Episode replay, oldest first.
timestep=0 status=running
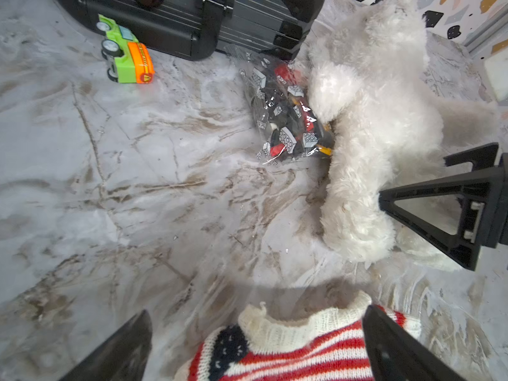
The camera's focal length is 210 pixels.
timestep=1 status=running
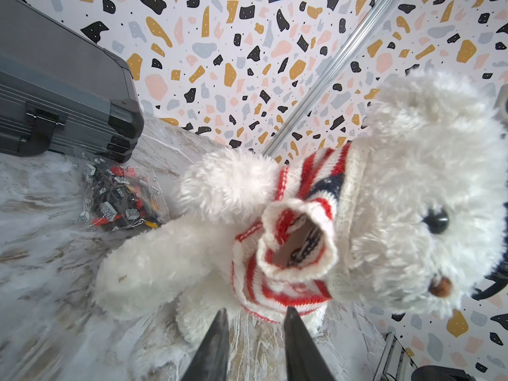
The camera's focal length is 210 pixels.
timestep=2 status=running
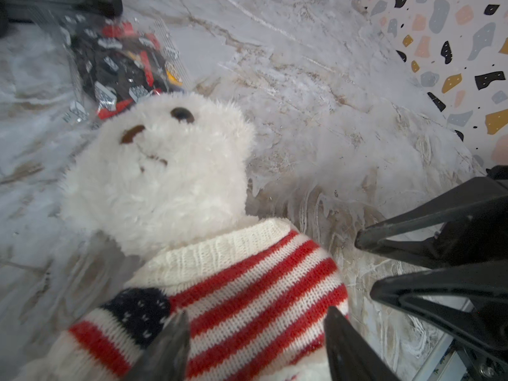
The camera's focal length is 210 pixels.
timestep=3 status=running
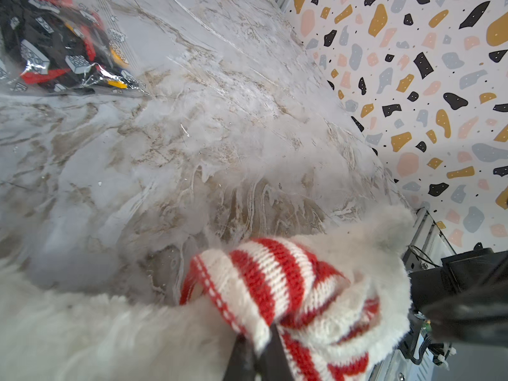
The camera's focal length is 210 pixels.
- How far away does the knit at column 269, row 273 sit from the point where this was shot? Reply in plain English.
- About 7.8 cm.
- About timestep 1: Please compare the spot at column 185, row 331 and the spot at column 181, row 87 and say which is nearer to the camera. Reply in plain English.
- I'd say the spot at column 185, row 331.
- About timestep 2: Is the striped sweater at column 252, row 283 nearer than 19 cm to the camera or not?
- Yes
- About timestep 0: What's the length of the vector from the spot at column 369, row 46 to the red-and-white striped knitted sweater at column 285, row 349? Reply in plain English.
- The distance is about 29.8 cm.
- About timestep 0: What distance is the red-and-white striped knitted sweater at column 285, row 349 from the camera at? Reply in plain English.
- Approximately 14.1 cm.
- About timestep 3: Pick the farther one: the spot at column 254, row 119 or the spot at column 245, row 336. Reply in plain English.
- The spot at column 254, row 119 is the more distant one.
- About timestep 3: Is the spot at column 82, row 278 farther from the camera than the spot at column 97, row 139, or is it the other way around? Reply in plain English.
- The spot at column 97, row 139 is more distant.
